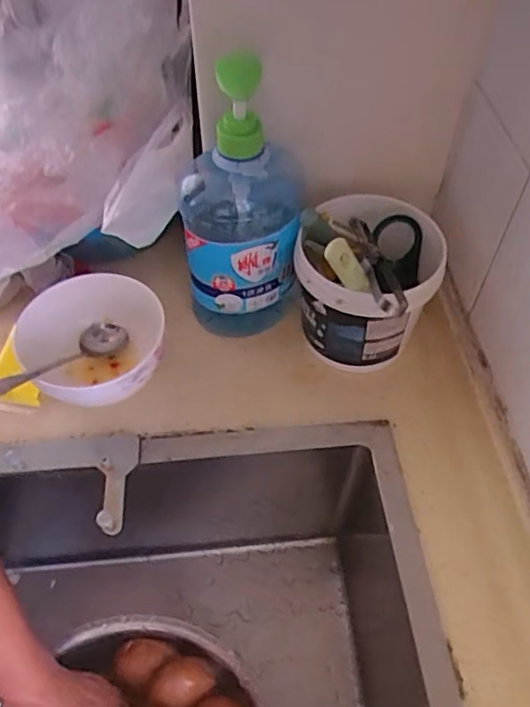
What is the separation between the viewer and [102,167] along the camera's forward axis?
22.44 inches

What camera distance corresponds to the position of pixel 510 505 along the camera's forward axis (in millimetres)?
454

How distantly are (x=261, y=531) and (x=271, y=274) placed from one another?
28.2cm

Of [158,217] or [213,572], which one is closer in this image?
[158,217]

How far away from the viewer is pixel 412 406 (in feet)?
1.69

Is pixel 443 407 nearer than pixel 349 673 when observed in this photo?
Yes

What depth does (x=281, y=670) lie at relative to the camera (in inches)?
23.18

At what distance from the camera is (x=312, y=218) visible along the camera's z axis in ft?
1.65

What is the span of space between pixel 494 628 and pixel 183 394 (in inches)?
12.42

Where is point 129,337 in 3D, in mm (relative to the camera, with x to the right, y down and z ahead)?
(-132, -15, 574)

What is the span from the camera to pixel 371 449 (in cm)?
50.9

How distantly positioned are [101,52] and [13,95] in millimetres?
103

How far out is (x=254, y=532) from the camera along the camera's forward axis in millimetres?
633

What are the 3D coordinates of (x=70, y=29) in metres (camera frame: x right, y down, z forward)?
(-0.184, -0.306, 0.553)

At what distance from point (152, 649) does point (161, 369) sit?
0.834ft

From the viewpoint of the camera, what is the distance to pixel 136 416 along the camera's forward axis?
53.2 cm

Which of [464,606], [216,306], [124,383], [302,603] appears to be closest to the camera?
[464,606]

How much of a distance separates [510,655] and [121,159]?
55.7 cm

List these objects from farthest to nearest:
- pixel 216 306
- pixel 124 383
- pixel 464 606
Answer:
pixel 216 306 > pixel 124 383 > pixel 464 606

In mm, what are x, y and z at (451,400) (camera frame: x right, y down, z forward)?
(160, 40, 502)

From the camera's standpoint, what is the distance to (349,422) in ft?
1.71

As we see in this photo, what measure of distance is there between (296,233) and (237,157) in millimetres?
87

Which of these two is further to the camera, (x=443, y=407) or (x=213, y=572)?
(x=213, y=572)
